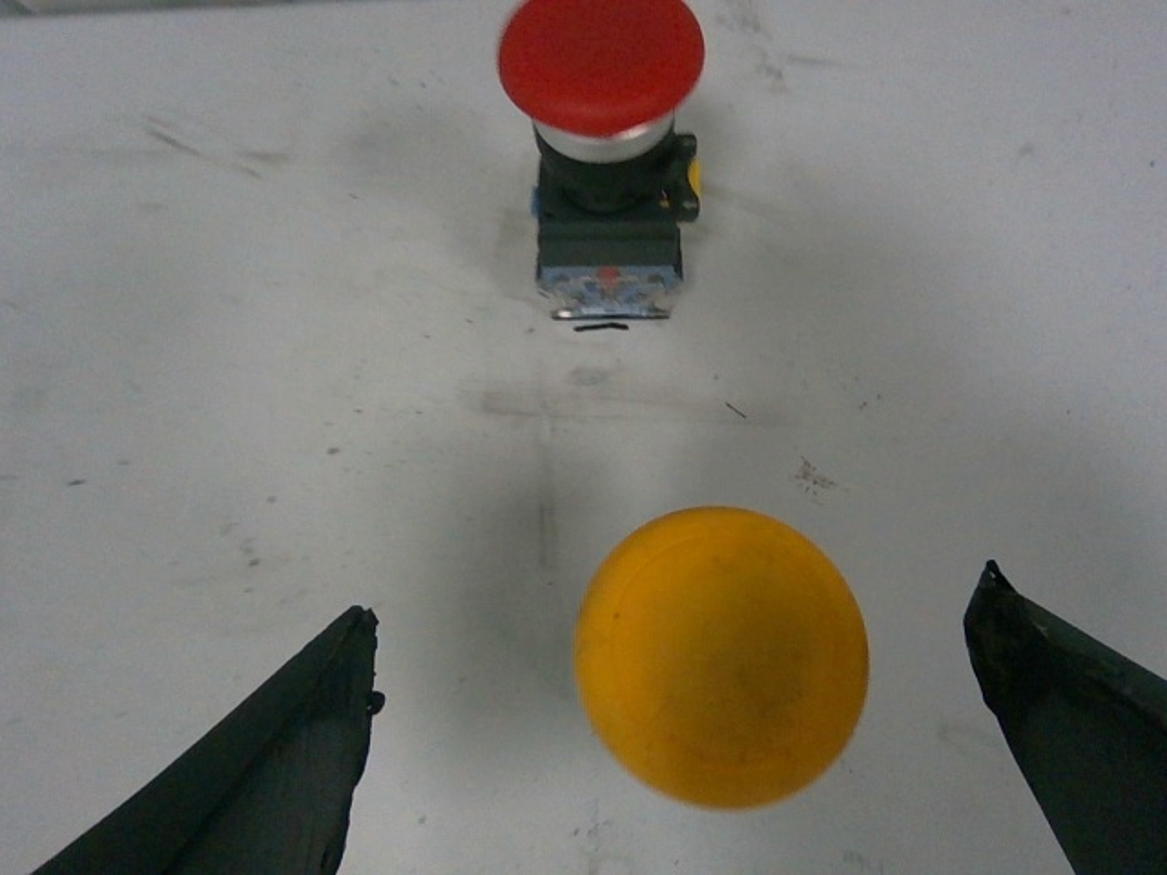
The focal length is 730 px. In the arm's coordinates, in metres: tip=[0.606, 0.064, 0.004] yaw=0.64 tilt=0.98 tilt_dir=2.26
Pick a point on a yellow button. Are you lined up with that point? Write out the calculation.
Yellow button: at (721, 658)
Going straight down, the gripper lands at: (641, 609)
Offset right in the image ≈ 0.010 m
Offset up in the image ≈ -0.009 m
Image right, in the arm's axes = (cos(yaw), sin(yaw)) = (cos(0.64), sin(0.64)) = (0.802, 0.597)
Image up, in the arm's axes = (-sin(yaw), cos(yaw)) = (-0.597, 0.802)
Move = offset right × image right + offset up × image up = 0.010 × (0.802, 0.597) + (-0.009) × (-0.597, 0.802) = (0.013, -0.001) m
Goal = tip + move = (0.606, 0.064) + (0.013, -0.001) = (0.619, 0.063) m
Distance to move = √(0.013² + (-0.001)²) = 0.013 m
Lined up (within 0.02 m)? 0.013 < 0.02, so yes
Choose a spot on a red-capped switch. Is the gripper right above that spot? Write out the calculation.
Red-capped switch: at (602, 62)
Going straight down, the gripper lands at: (641, 609)
Offset right in the image ≈ -0.005 m
Offset up in the image ≈ 0.095 m
Image right, in the arm's axes = (cos(yaw), sin(yaw)) = (cos(0.64), sin(0.64)) = (0.802, 0.597)
Image up, in the arm's axes = (-sin(yaw), cos(yaw)) = (-0.597, 0.802)
Move = offset right × image right + offset up × image up = -0.005 × (0.802, 0.597) + 0.095 × (-0.597, 0.802) = (-0.061, 0.073) m
Goal = tip + move = (0.606, 0.064) + (-0.061, 0.073) = (0.545, 0.137) m
Distance to move = √((-0.061)² + 0.073²) = 0.095 m
Lined up (within 0.02 m)? 0.095 ≥ 0.02, so no
